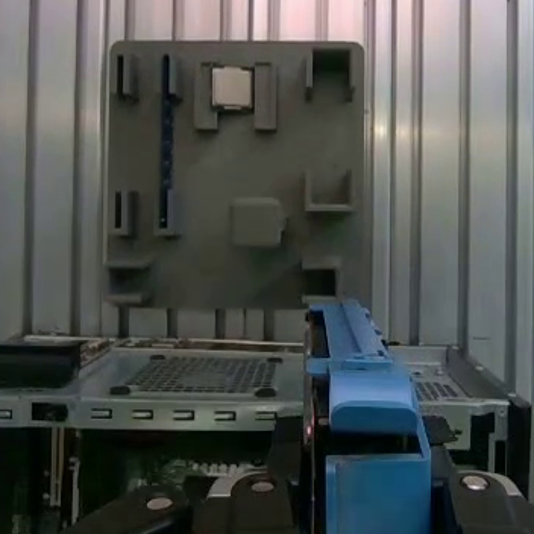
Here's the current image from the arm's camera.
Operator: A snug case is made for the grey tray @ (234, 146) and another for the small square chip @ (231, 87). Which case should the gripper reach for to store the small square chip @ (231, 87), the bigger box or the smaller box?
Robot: the smaller box
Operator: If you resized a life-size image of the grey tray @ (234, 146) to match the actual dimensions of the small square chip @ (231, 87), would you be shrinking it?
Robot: yes
